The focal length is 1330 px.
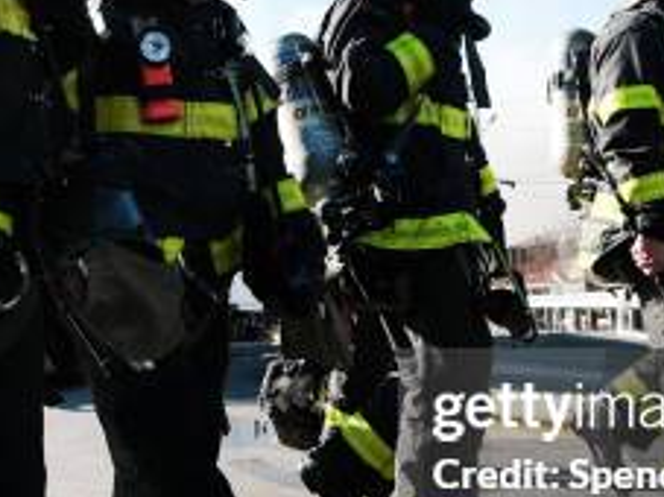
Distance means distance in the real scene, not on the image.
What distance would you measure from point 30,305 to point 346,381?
90.0 inches

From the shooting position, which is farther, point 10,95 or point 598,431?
point 598,431

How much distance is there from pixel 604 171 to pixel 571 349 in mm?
12568

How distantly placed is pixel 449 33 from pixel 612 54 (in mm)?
1344

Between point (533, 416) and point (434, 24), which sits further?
point (533, 416)

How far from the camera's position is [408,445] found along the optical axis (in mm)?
4438

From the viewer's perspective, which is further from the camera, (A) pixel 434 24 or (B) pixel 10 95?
(A) pixel 434 24

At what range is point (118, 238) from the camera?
2849 mm

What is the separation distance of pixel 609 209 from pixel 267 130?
106 inches

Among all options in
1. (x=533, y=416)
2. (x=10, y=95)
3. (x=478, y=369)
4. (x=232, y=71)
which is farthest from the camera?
(x=533, y=416)

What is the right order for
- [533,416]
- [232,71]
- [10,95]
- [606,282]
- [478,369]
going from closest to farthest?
1. [10,95]
2. [232,71]
3. [478,369]
4. [606,282]
5. [533,416]

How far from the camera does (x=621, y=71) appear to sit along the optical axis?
5558 millimetres

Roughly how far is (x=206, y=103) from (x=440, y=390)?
1.39 meters

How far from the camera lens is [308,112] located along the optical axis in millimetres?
4568

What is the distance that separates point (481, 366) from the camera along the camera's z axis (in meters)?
4.51

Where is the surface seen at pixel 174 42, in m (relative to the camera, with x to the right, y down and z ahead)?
(-0.43, -0.56, 3.56)

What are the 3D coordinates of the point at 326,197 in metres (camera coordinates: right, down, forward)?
(-0.02, -0.17, 4.50)

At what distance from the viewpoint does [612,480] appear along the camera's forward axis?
6.59m

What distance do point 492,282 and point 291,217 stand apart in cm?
144

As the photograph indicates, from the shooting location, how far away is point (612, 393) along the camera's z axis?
6.72 m

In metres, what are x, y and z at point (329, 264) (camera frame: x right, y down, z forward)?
(-0.01, 0.06, 4.60)

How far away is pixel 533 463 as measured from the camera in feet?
22.9

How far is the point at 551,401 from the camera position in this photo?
8.95 metres
